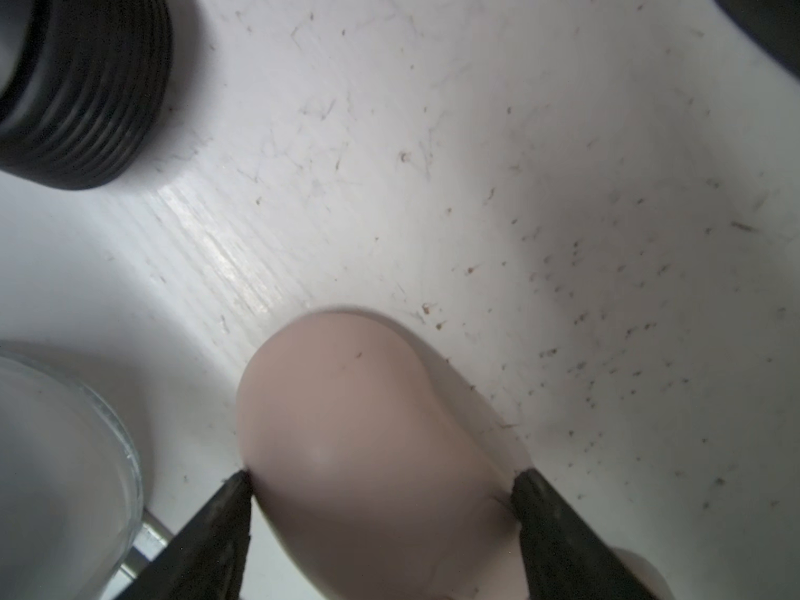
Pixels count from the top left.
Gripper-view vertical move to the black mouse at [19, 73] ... up
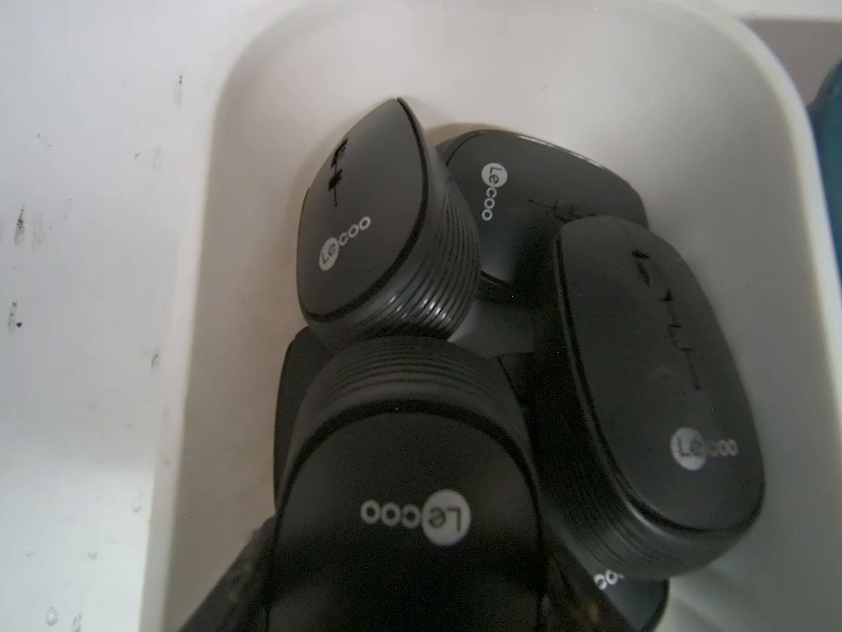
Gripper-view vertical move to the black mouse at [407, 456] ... up
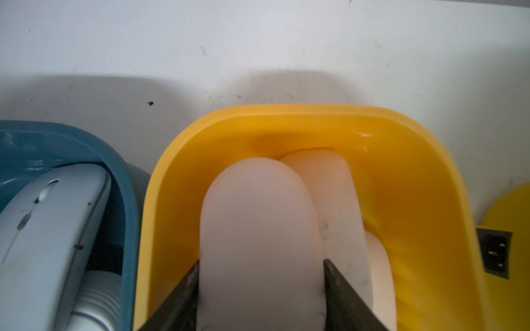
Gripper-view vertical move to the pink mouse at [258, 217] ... up
